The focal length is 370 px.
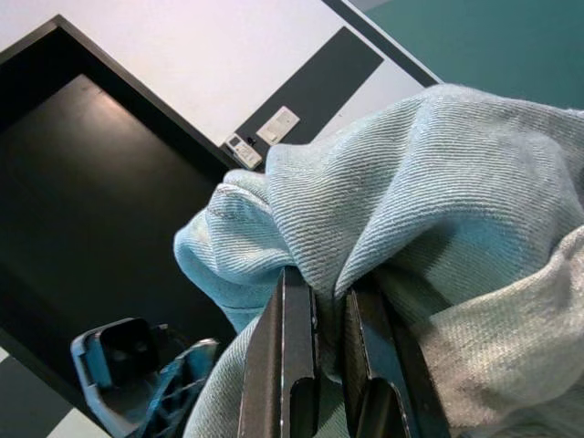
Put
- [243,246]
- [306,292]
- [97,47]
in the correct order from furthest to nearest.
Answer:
[97,47] → [243,246] → [306,292]

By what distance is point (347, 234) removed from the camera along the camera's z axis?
0.089 meters

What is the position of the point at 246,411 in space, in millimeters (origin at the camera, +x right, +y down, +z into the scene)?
(-8, 35, 64)

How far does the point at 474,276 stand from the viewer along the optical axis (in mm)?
84

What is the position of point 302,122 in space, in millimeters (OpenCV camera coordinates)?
(34, -297, 1198)

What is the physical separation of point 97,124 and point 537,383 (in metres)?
1.205

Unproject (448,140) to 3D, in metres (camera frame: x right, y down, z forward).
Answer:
(0.039, -0.018, 0.091)

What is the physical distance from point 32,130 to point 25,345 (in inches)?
22.79

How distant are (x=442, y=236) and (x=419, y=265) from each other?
0.010 meters

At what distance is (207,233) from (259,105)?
3.686ft

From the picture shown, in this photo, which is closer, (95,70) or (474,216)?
(474,216)

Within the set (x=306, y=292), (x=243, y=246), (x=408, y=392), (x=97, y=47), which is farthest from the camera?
(x=97, y=47)

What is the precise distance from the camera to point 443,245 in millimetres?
87

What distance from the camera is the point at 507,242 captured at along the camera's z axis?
7.7 cm

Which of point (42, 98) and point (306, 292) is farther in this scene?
point (42, 98)

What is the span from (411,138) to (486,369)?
57 mm

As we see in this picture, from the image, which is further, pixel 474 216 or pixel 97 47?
pixel 97 47

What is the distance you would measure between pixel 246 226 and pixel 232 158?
3.427 ft

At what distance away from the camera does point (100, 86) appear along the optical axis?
1091 millimetres

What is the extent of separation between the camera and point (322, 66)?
4.133 ft

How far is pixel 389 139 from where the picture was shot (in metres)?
0.101

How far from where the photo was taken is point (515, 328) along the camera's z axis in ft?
0.244

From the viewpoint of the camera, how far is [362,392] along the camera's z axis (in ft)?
0.231
